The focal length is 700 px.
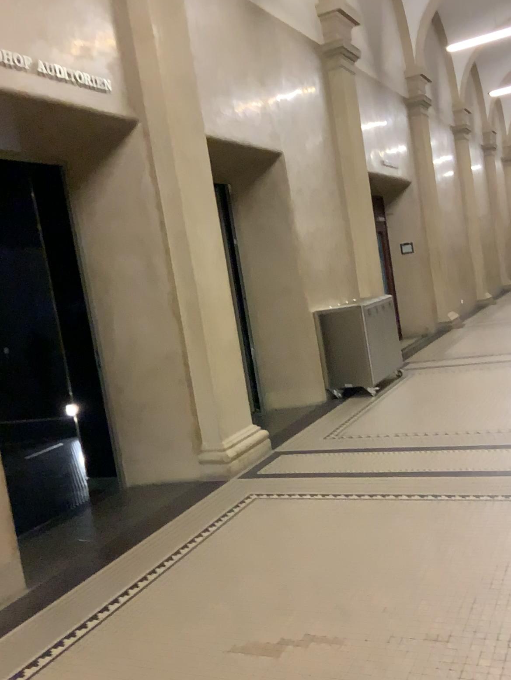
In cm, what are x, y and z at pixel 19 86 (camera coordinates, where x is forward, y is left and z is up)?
(405, 137, 147)

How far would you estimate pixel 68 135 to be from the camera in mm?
4804

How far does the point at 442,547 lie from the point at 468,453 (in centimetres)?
143

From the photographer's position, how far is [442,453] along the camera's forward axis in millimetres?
4821

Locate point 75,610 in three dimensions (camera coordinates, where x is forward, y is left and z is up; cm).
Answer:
(337, 86, -130)

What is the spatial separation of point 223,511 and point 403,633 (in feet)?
6.34

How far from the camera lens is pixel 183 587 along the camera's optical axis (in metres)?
3.43

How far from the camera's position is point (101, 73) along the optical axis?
4840mm

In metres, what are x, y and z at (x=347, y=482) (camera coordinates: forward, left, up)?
(4.67, -0.61, -0.95)

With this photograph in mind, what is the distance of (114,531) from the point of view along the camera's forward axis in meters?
4.43

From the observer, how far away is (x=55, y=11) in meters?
4.45

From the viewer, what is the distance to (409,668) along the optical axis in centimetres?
245

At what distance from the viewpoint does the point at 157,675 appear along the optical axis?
2.67m

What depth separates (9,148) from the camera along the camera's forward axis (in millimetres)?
4505
